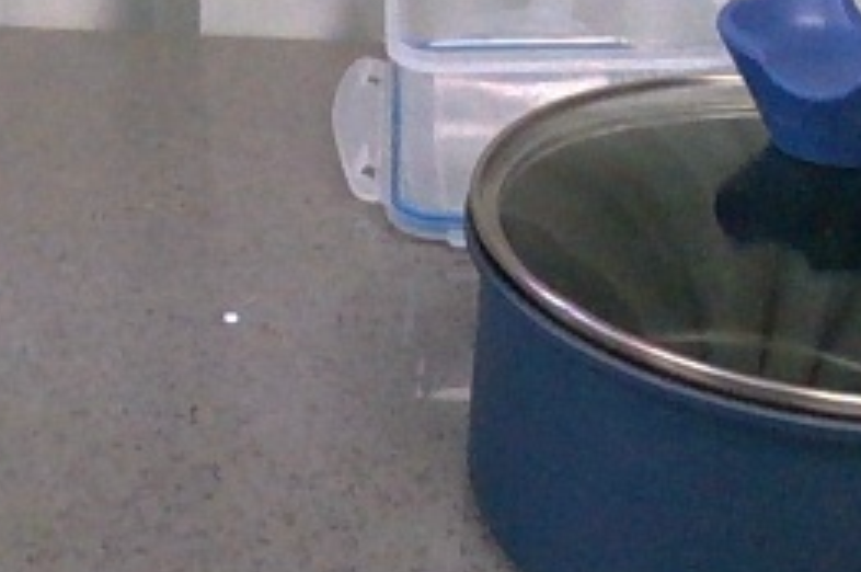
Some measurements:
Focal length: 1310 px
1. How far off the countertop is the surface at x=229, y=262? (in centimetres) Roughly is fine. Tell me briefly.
It's 0 cm up.
